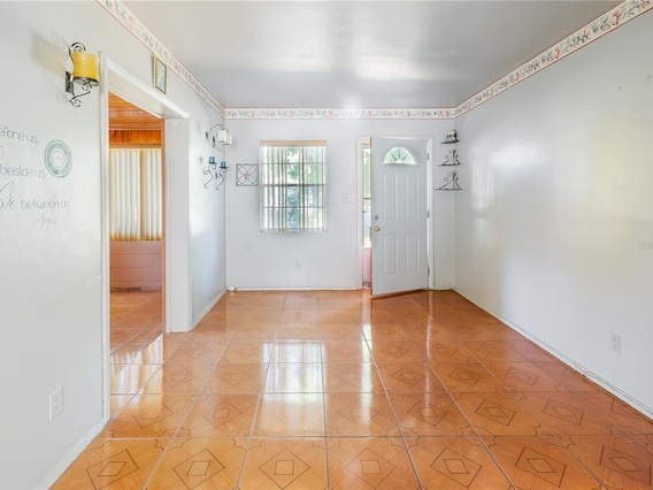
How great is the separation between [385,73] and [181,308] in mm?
2976

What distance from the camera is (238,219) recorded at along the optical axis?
5.00 meters

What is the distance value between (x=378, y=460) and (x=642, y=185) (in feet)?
6.98

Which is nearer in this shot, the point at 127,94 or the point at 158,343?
the point at 127,94

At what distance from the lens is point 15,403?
1.39 metres

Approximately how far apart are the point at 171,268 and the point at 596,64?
12.1 feet

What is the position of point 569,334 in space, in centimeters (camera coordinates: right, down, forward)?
(182, 67, 285)

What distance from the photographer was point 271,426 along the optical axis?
6.61 feet

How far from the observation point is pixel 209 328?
360cm

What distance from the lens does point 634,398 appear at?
2271 millimetres

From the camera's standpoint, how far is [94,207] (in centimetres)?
190

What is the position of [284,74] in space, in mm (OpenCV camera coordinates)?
(-407, -1638, 3537)

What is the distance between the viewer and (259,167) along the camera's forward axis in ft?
16.2

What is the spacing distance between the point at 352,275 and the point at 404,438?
3338 millimetres

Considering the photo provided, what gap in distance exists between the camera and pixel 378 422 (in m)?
2.06

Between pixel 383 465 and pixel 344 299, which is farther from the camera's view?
pixel 344 299

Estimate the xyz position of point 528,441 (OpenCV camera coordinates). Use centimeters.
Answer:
(102, 99, 191)

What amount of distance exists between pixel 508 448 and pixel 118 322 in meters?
3.69

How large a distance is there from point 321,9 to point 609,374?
2.99 meters

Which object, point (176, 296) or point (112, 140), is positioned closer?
point (176, 296)

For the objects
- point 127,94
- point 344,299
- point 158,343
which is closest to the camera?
point 127,94

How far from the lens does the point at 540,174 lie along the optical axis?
10.4ft

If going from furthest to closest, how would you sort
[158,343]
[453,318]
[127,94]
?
[453,318] → [158,343] → [127,94]
